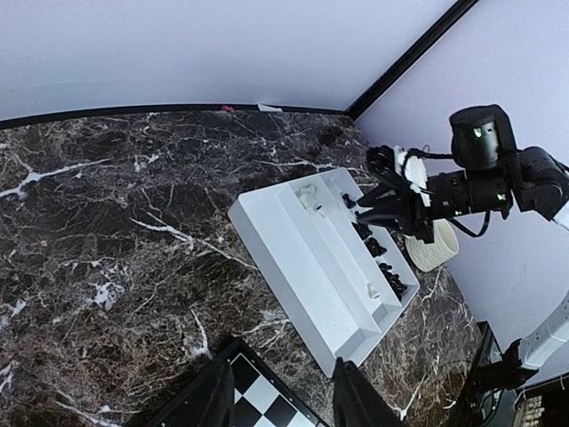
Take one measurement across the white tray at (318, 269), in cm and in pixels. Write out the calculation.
Real size ≈ 26.9 cm
Edge pixels: (282, 183), (379, 341)
Size in pixels = √((379 - 282)² + (341 - 183)²) = 185 px
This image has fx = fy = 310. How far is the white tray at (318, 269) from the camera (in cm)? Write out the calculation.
Depth = focal length · real size / size in pixels = 310 · 26.9 / 185 = 45.1 cm
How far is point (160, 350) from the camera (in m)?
0.268
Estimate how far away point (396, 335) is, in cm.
46.2
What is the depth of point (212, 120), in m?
0.482
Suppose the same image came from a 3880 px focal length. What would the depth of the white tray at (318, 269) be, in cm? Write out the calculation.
Depth = focal length · real size / size in pixels = 3880 · 26.9 / 185 = 564.2 cm
